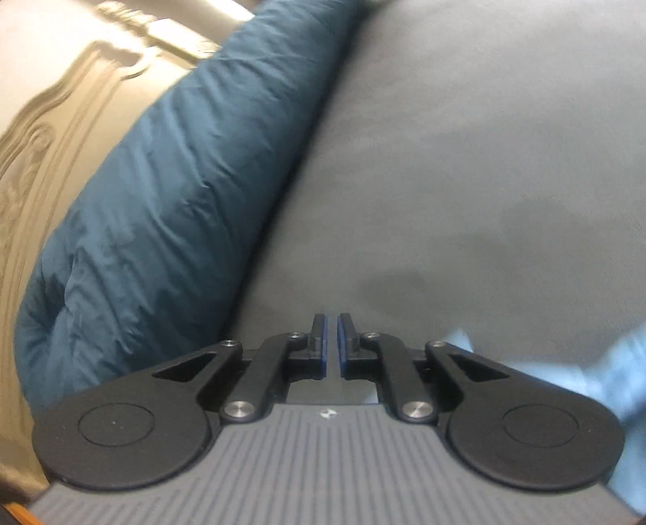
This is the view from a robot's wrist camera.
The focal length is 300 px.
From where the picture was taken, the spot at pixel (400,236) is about 10.0 in away.
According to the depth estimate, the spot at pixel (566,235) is 5.8 in from the camera.
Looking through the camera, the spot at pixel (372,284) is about 10.4 in away.
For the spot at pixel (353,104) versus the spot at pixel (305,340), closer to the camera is the spot at pixel (305,340).
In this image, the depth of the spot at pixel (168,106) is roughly 17.5 in.
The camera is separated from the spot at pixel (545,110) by 6.7 in.
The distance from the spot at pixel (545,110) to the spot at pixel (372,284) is 8.5 in.
